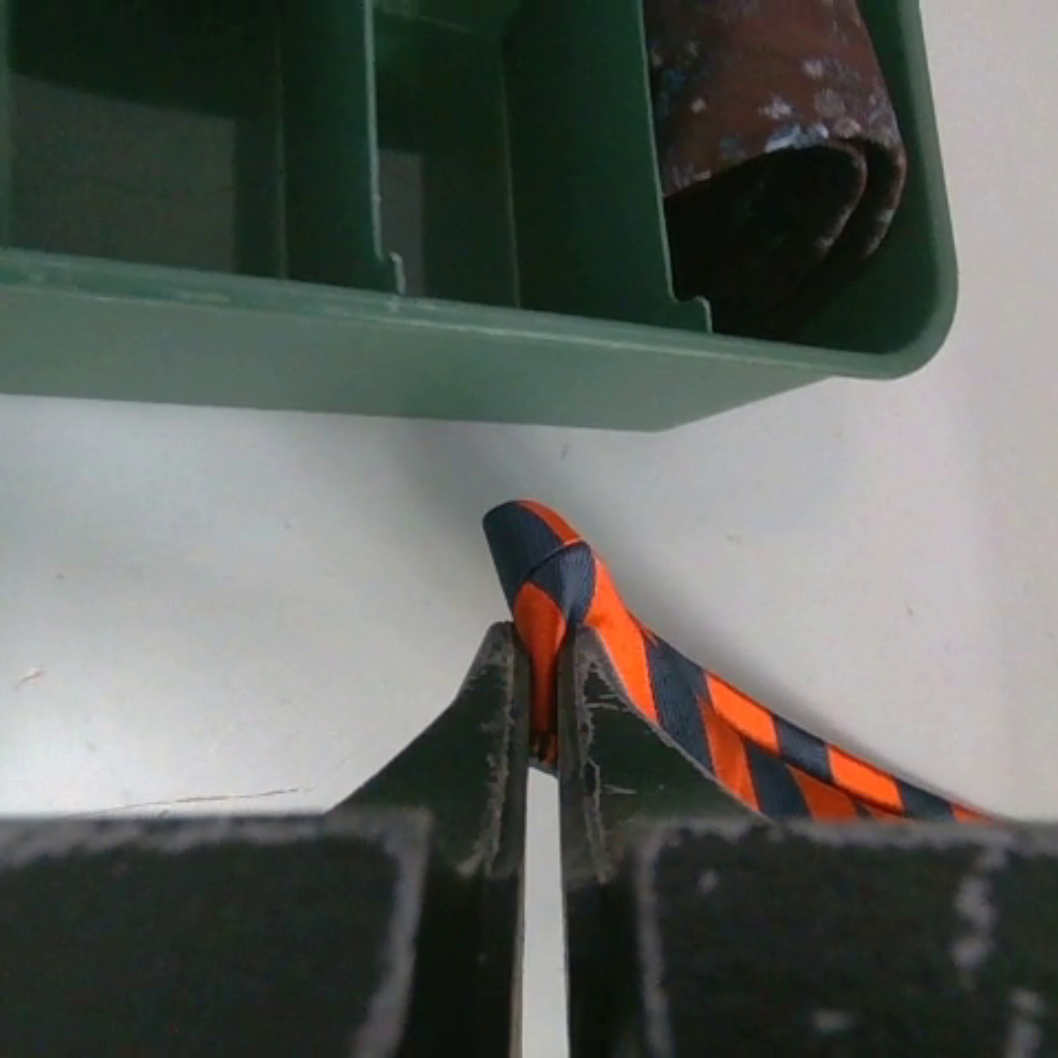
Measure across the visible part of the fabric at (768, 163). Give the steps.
True span ~ 4.7 cm
Edges: (660, 173), (902, 151)
Span in the image = sqrt((902 - 660)**2 + (173 - 151)**2) = 243 px
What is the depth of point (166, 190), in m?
0.21
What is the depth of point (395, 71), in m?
0.24
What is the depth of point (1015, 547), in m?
0.33
